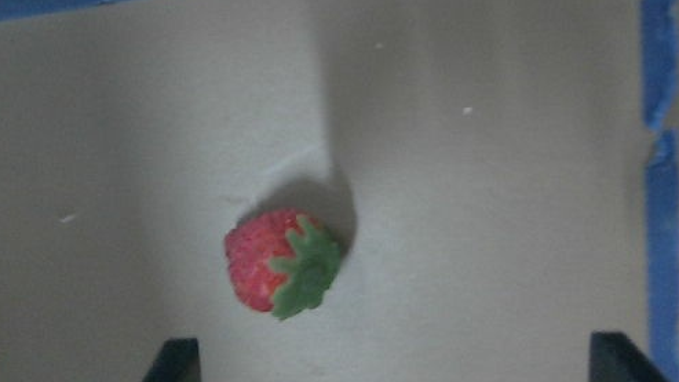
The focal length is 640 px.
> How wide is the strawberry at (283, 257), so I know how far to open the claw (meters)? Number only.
0.032
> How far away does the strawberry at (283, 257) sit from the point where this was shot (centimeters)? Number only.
17.7
